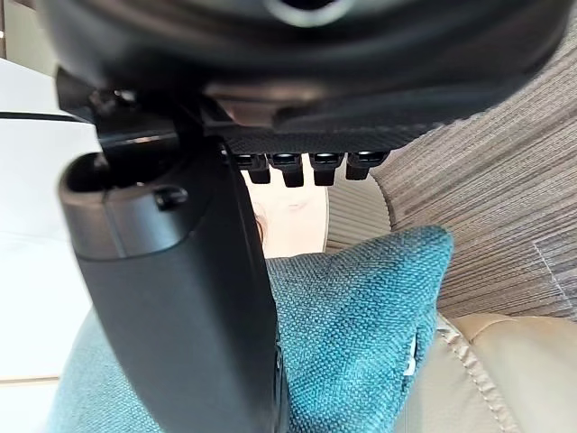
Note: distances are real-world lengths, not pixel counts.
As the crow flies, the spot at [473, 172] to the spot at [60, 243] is 115 cm.
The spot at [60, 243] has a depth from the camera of 82 cm.
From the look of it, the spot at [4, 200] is 78 cm from the camera.
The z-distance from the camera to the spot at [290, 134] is 6 cm.
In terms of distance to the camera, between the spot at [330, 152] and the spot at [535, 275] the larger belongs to the spot at [535, 275].
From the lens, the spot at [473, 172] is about 61 cm away.
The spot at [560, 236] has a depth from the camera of 47 cm.
